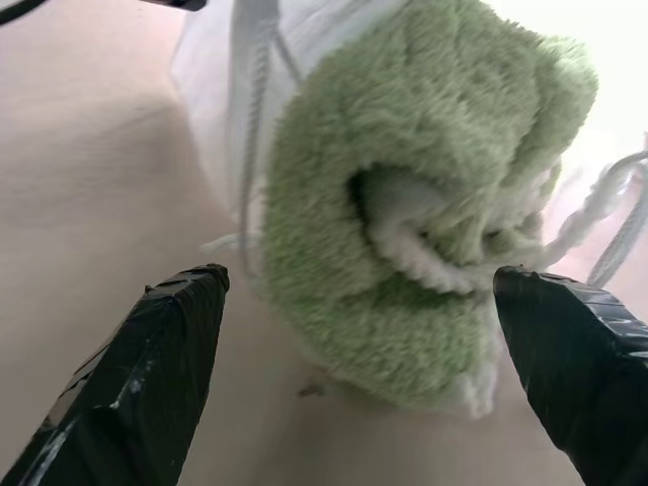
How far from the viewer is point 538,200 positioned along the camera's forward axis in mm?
109

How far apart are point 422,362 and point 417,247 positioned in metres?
0.03

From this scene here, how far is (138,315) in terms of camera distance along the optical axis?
68 millimetres

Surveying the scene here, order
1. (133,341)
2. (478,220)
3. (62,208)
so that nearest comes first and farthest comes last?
(133,341) < (478,220) < (62,208)

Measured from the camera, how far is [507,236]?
107 millimetres

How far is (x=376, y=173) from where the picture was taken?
0.07 metres

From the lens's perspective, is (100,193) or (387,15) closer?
(387,15)

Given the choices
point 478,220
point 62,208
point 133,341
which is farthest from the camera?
point 62,208

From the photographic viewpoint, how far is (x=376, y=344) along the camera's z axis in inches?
3.42

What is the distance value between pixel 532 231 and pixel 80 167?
205 millimetres

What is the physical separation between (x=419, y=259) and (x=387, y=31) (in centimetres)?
4.5

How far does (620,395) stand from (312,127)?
0.210ft

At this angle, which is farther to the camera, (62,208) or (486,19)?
(62,208)

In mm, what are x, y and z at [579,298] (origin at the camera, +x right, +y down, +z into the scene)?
(47, 10, 71)

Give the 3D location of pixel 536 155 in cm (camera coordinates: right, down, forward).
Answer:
(5.0, -2.0, 9.1)

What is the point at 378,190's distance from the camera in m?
0.07

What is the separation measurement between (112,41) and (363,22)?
28.7 cm

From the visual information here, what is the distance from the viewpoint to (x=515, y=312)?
87 millimetres

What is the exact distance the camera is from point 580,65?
0.294 ft

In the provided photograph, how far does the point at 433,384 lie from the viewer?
9.1 centimetres

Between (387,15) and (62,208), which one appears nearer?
(387,15)

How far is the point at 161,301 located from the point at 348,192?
39 mm

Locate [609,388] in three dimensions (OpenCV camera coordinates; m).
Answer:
(0.045, 0.023, 0.062)
